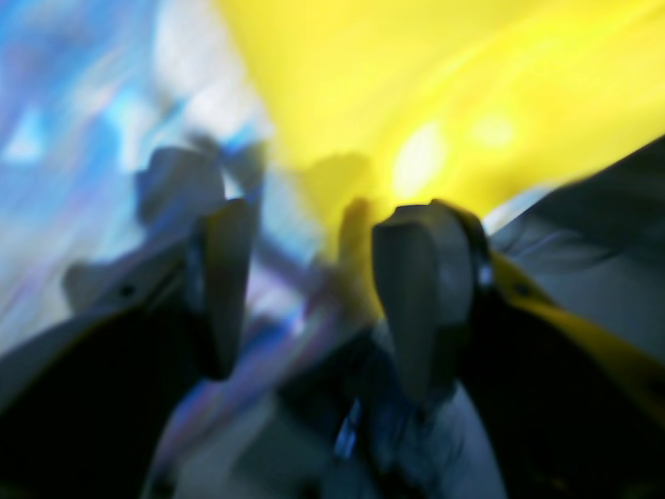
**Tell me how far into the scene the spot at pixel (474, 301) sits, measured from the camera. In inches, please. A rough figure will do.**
3

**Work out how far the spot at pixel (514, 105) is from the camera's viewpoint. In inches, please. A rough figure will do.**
6

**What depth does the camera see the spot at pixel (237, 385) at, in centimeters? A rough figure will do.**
17

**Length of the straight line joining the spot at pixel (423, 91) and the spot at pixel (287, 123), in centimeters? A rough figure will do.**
5

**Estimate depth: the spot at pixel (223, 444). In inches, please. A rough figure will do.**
7

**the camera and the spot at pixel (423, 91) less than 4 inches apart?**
nope

